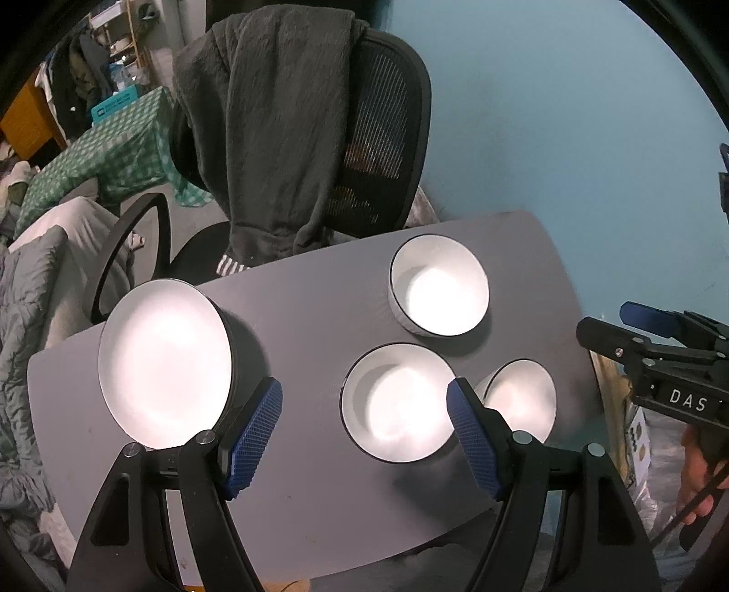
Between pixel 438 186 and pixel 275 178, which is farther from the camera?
pixel 438 186

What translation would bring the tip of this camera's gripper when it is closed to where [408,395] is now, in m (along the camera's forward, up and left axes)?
(0.152, -0.058, -0.048)

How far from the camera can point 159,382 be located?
0.794 ft

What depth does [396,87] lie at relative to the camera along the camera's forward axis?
0.263m

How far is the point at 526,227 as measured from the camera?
389 millimetres

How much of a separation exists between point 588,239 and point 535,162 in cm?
15.6

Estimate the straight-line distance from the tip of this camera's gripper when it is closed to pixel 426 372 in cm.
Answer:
15.4

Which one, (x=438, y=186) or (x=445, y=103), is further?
(x=438, y=186)

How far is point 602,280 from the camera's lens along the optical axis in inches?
12.20

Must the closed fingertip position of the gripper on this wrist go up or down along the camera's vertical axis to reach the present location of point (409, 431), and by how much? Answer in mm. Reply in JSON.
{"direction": "down", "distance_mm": 93}

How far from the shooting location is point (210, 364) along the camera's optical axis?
0.840ft

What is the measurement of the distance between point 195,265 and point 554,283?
26.62 inches

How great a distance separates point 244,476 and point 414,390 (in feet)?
0.775

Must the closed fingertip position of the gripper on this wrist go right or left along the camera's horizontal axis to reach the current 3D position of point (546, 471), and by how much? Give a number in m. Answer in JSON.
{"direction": "right", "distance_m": 0.050}

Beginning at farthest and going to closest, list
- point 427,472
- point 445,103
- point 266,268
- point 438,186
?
point 438,186, point 445,103, point 266,268, point 427,472

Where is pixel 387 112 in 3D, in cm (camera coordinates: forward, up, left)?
(29.2, 24.8, -3.2)

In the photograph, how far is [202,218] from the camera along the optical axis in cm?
105.0

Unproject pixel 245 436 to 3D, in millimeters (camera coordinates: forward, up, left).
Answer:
(74, -40, 36)

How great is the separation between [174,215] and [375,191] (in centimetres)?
112.0

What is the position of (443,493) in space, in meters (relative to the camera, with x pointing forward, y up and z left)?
(0.259, -0.214, -0.092)

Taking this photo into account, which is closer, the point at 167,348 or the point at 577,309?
the point at 167,348

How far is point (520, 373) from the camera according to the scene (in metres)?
0.274

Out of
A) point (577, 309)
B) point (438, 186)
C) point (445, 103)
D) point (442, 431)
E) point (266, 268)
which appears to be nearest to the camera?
point (442, 431)

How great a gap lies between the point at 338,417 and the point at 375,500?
0.343 feet

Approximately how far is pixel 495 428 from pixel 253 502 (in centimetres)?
27.9

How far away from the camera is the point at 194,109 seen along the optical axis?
28.5 centimetres

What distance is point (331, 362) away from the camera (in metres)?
0.288
